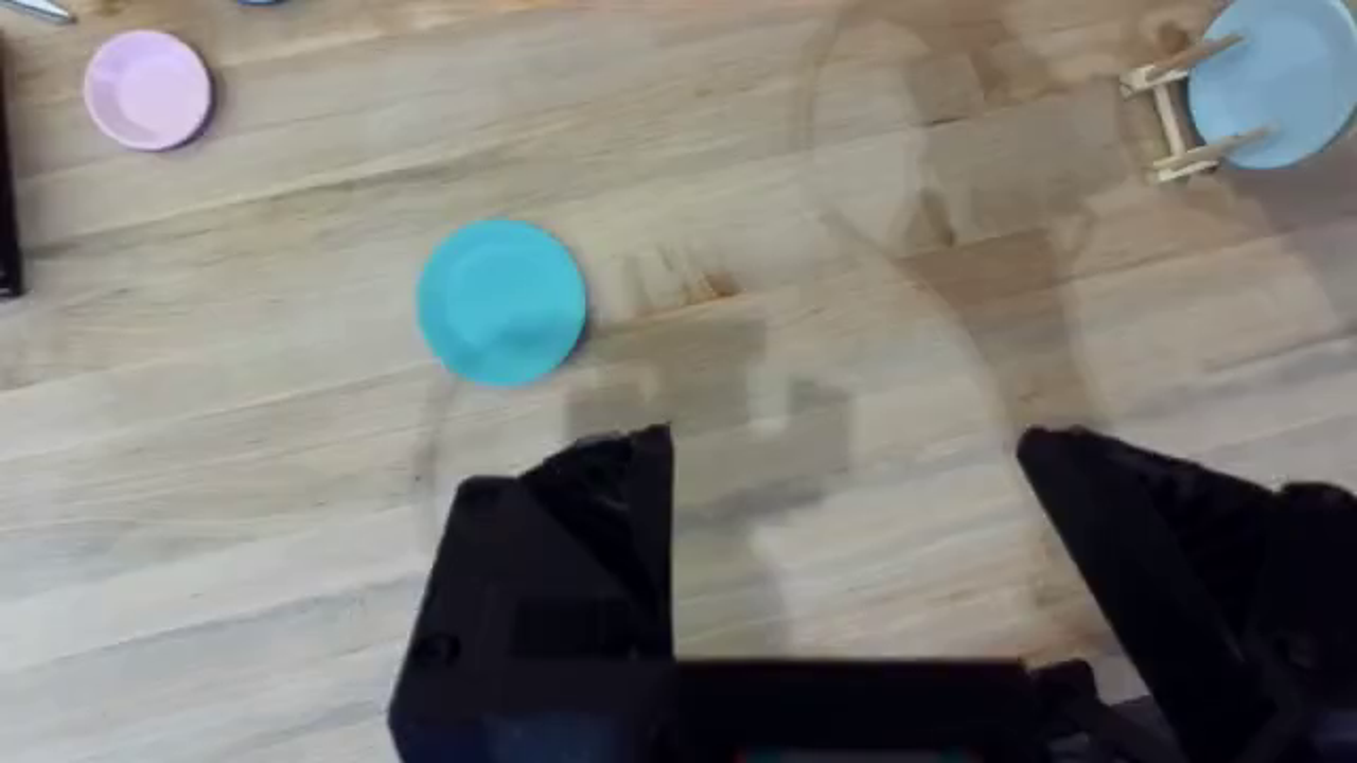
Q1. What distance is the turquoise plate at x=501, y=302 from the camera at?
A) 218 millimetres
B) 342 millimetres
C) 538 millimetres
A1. C

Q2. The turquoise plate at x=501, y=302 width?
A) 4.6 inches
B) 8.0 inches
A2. A

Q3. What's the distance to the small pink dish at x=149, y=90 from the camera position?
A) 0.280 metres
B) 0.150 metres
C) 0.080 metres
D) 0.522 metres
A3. D

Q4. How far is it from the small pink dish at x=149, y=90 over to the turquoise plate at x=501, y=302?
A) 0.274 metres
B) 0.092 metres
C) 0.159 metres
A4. A

